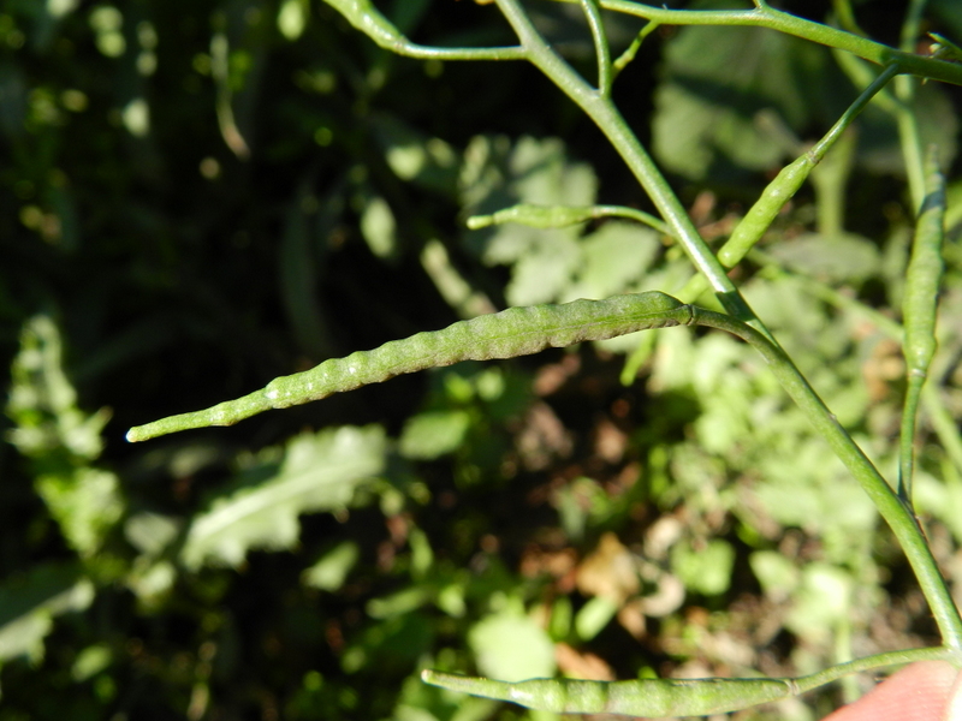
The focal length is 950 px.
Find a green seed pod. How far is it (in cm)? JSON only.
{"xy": [445, 353], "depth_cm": 9.4}
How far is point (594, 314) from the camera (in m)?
0.095
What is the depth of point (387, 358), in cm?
9.4
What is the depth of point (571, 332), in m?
0.094
